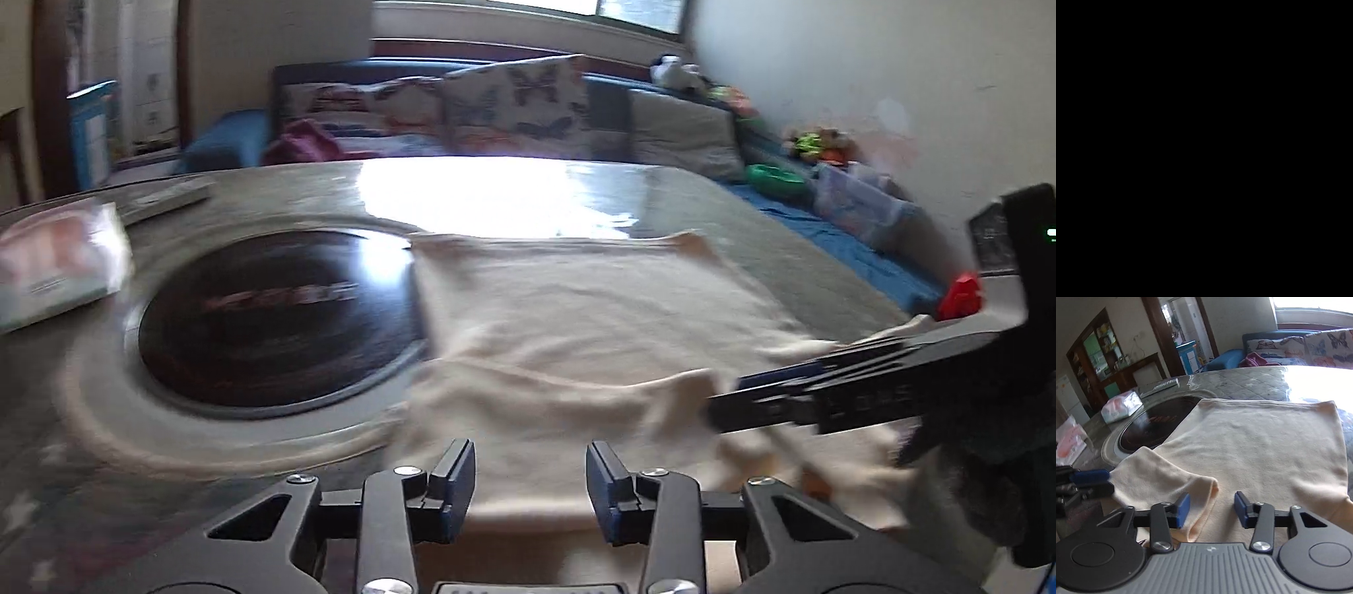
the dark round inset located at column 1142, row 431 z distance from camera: 38.2 centimetres
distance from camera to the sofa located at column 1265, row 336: 144.4 centimetres
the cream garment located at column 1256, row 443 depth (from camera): 22.1 centimetres
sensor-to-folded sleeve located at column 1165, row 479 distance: 20.7 centimetres
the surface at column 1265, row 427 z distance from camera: 24.2 centimetres
